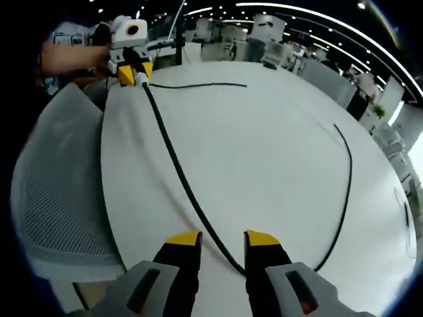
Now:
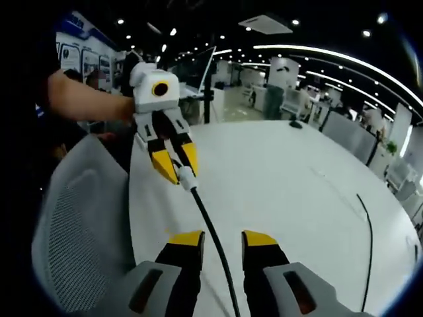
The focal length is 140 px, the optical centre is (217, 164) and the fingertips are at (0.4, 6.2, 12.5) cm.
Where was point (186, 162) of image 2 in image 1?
[142, 71]
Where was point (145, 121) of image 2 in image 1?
[117, 53]
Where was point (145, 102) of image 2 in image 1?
[120, 40]
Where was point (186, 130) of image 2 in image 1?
[148, 56]
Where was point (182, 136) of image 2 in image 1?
[143, 59]
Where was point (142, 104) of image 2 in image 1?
[117, 42]
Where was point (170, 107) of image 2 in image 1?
[139, 45]
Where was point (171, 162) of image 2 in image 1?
[132, 74]
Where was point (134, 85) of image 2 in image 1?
[113, 31]
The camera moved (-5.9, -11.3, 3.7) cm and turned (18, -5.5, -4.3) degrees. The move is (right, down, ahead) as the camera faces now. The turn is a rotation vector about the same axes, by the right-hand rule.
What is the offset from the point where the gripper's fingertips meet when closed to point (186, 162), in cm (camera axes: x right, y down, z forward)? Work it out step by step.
Same point in image 1: (142, 71)
Lens distortion: too large to triangulate
Depth by eye ≈ 19.3 cm
Right of the camera = (x - centre x) × depth / focal length = (186 - 217) × 19.3 / 140 = -4.3 cm
Down from the camera = (y - centre y) × depth / focal length = (162 - 164) × 19.3 / 140 = -0.3 cm
From the fingertips = (right, down, depth) - fingertips = (-4.3, -0.3, 19.3) - (0.4, 6.2, 12.5) = (-4.7, -6.5, 6.8) cm
Between the fingers? no
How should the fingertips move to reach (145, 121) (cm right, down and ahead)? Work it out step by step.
Same point in image 1: (117, 53)
Lens distortion: too large to triangulate
Depth by eye ≈ 19.4 cm
Right of the camera ≈ -11.4 cm
Down from the camera ≈ -6.7 cm
From the fingertips = (right, down, depth) - fingertips = (-11.4, -6.7, 19.4) - (0.4, 6.2, 12.5) = (-11.8, -12.9, 6.9) cm
Between the fingers? no
